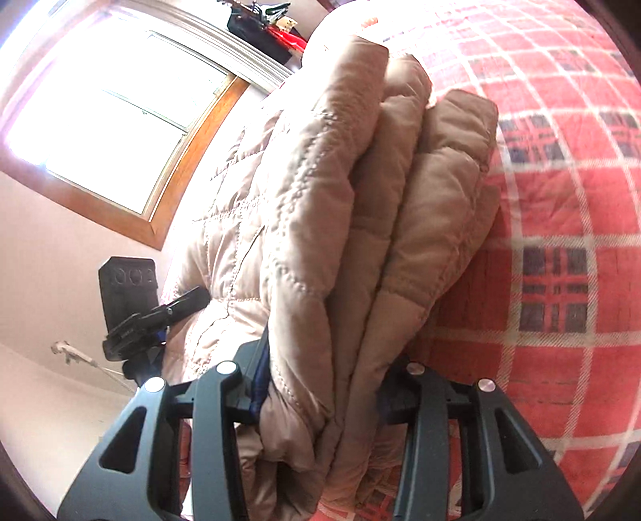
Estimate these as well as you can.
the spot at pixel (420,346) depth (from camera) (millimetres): 123
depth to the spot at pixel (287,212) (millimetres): 87
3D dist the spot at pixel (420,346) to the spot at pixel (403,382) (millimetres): 44
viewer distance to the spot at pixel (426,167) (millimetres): 92
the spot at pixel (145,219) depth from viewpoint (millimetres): 1324
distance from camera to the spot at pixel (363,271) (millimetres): 93
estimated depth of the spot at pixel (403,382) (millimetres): 84
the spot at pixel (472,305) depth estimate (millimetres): 111
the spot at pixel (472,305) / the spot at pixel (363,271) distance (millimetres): 67
